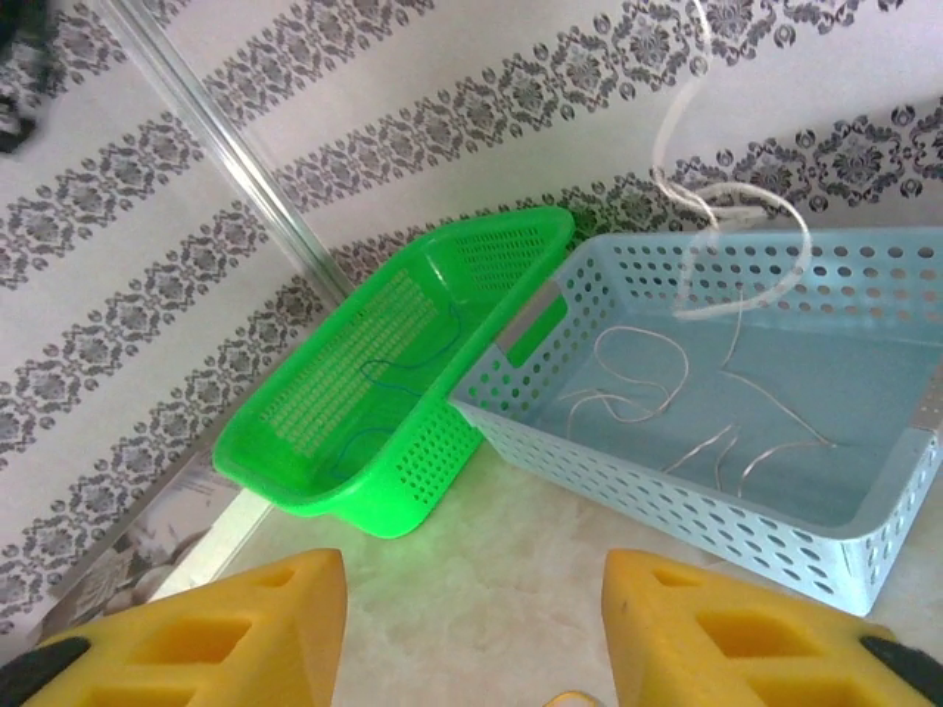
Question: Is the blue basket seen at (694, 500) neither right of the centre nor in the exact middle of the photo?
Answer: no

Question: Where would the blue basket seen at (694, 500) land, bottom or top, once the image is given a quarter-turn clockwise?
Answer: bottom

